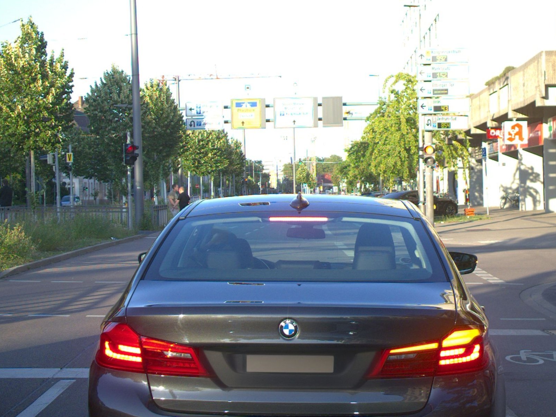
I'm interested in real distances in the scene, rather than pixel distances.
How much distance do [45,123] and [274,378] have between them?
30.9m

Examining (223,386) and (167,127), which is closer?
(223,386)

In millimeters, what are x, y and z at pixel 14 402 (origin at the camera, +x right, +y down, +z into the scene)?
(-1888, 1384, 8548)

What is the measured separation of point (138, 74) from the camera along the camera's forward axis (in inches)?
2063

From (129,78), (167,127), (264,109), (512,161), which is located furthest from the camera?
(264,109)

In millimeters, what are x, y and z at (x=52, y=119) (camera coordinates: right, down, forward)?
(-6548, -2564, 34646)

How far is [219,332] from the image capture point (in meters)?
4.54

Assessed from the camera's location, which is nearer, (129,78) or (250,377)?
(250,377)

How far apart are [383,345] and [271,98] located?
7068cm

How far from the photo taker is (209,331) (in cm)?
454

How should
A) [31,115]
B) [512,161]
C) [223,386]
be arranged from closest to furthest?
[223,386], [31,115], [512,161]

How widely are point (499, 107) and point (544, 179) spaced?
4442 mm

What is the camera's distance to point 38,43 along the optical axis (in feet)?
116

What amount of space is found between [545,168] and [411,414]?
59338 millimetres

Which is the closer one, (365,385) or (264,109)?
(365,385)

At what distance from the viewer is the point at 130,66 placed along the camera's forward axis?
52319 millimetres

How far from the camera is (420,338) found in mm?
4507

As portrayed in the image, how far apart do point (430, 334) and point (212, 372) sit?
85 centimetres

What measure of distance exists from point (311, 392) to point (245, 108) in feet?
233

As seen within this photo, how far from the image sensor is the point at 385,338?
4.48m

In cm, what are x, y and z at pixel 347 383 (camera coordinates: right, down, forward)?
(26, 66, 453)

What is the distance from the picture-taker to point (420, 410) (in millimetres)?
4533

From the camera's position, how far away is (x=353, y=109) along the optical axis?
74924 mm
